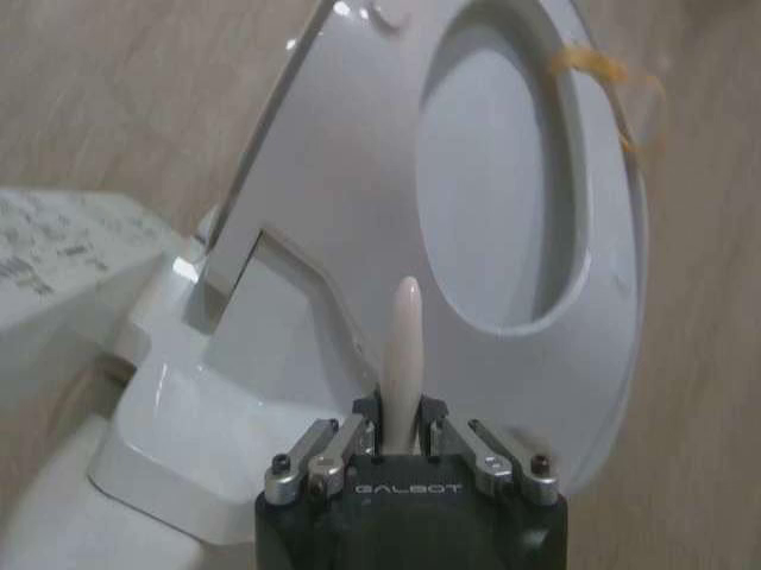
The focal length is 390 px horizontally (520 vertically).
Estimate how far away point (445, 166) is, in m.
0.395
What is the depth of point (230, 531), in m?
0.234
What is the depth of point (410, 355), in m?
0.185
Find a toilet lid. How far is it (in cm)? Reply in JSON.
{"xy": [532, 222], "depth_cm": 42.0}
